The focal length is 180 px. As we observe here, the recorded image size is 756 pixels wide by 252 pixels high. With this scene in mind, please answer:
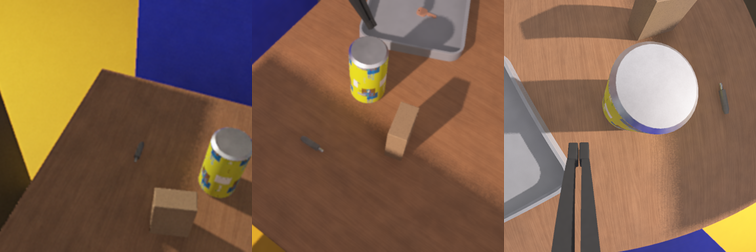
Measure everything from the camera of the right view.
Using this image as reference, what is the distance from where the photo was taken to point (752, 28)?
29.0cm

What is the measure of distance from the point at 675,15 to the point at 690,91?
5.45 inches

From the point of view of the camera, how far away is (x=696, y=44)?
0.260m

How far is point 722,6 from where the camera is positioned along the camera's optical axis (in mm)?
276

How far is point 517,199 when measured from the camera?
207 millimetres

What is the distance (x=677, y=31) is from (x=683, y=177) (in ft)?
0.718

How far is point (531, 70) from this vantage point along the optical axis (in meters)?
0.214

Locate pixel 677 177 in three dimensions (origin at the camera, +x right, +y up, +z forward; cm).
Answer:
(7.0, -7.3, 25.3)

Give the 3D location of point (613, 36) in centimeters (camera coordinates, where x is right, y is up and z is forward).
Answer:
(-1.9, 12.6, 23.5)

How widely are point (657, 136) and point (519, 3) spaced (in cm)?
29.6

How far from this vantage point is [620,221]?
0.780 feet

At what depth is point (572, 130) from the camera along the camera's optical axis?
0.225 meters

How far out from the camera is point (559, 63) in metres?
0.221

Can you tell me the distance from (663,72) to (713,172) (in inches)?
8.37

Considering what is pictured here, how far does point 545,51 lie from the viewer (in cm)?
21.7

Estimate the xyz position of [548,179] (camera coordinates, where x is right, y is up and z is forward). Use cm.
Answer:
(-10.5, -7.2, 21.6)
